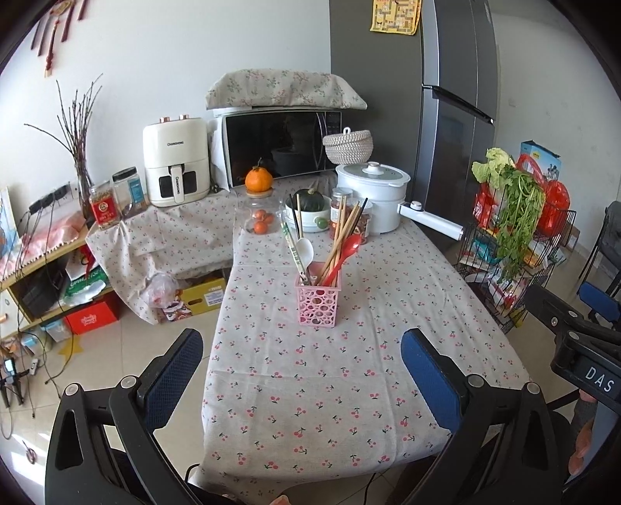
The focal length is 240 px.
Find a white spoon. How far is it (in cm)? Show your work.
Position in the image: (307, 249)
Endpoints: (300, 238), (310, 263)
Apparent size = √((310 − 300)² + (263 − 238)²) = 27 px
Physical size ≈ 4.8 cm
Distance from the camera = focal length × physical size / apparent size = 240 × 4.8 / 27 = 42.7 cm
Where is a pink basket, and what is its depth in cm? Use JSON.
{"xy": [318, 301], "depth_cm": 40.6}
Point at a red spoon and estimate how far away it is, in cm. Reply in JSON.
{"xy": [347, 249], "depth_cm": 41.9}
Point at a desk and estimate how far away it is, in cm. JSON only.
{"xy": [349, 408], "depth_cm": 30.3}
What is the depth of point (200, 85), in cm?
71.7
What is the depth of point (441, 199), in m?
0.88
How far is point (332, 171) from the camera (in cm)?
98.6
